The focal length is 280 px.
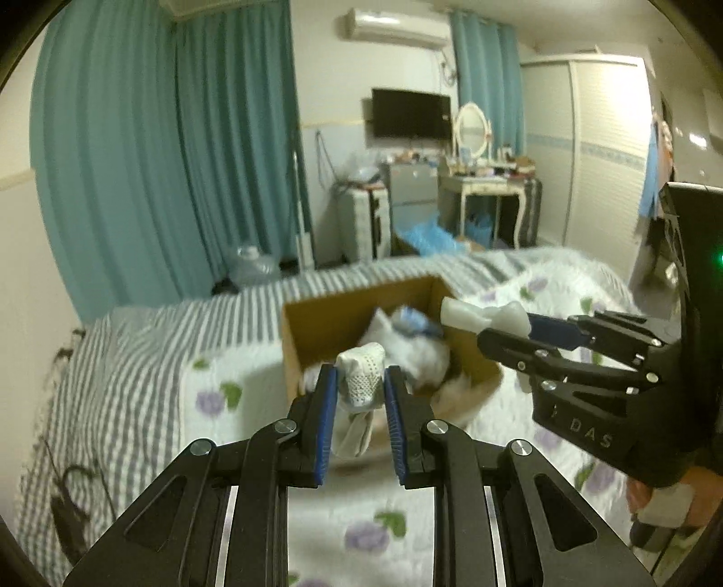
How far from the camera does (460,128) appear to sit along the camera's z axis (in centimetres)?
197.5

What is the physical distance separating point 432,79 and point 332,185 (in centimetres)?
130.7

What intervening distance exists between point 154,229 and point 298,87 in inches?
56.47

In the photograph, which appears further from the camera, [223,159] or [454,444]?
[223,159]

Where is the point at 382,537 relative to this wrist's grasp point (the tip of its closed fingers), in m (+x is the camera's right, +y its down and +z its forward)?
(0.025, 0.206, 0.078)

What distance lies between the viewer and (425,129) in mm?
1920

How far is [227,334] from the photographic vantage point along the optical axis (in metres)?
0.43

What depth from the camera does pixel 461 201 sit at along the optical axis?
1.93 meters

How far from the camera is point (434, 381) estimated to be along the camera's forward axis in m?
0.34

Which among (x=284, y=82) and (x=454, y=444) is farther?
(x=284, y=82)

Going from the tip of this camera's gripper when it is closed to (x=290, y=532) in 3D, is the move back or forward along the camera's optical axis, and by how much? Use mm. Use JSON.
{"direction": "forward", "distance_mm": 77}

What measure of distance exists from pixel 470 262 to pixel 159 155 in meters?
1.70

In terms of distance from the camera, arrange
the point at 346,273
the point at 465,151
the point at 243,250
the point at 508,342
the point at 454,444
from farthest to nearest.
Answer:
the point at 465,151 > the point at 243,250 > the point at 346,273 > the point at 508,342 > the point at 454,444

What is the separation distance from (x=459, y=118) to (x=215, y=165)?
2035 mm

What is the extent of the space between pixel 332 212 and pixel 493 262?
1.70 metres

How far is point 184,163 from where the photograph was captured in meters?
1.55

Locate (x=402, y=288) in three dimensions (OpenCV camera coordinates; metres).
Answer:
(0.059, -0.018, 0.376)

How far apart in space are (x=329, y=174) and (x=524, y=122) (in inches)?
83.28

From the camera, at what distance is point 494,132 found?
2.04m

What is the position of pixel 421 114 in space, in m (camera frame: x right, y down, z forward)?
(0.502, -1.514, 1.839)

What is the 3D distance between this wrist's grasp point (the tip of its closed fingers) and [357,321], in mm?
254

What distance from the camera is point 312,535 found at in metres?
0.21

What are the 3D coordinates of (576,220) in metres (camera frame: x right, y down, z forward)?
(1.951, -0.735, 1.853)

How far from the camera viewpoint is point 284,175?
76.00 inches

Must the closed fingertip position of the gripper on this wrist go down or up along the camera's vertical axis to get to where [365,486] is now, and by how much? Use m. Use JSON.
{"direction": "down", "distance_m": 0.172}

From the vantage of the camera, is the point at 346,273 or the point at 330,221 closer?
the point at 346,273

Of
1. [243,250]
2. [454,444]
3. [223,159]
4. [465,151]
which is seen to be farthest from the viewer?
[465,151]
